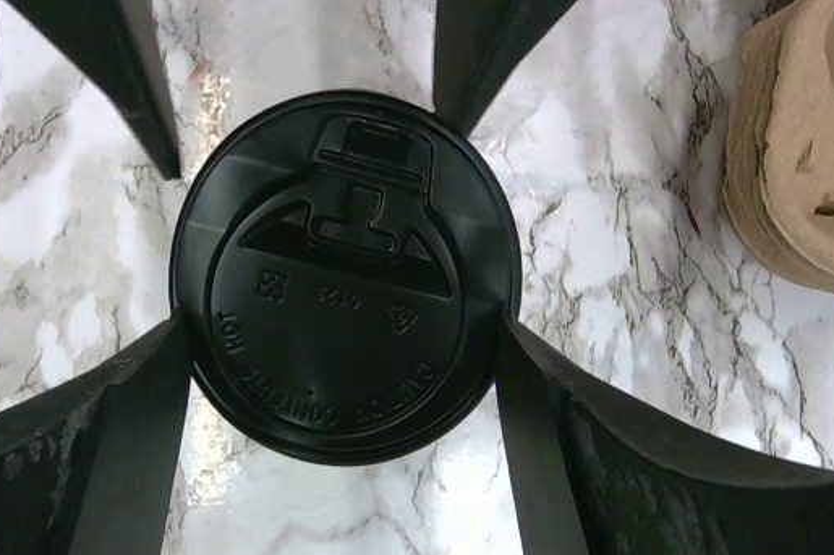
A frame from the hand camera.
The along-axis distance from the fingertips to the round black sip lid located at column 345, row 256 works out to 0.9 cm.
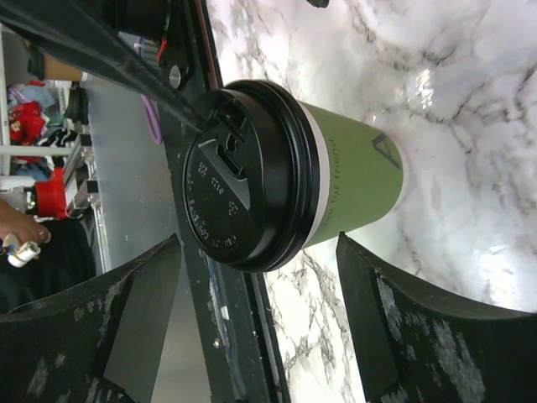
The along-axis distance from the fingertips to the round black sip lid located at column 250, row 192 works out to 0.6 cm.
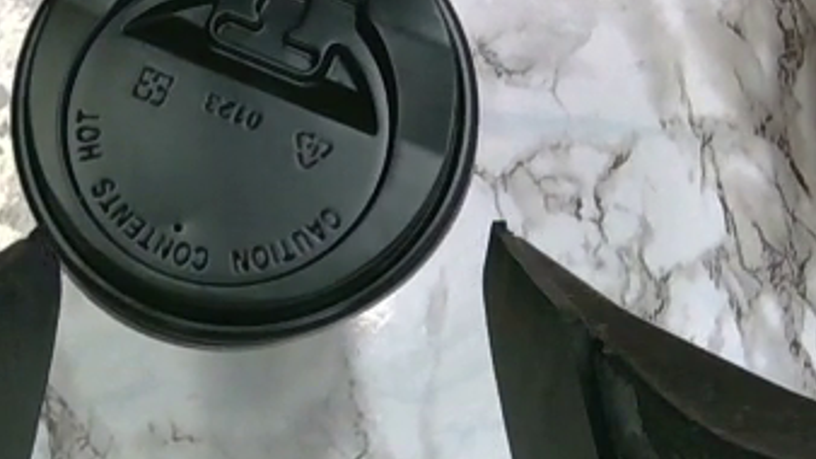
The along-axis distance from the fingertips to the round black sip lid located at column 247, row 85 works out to 3.7 cm.
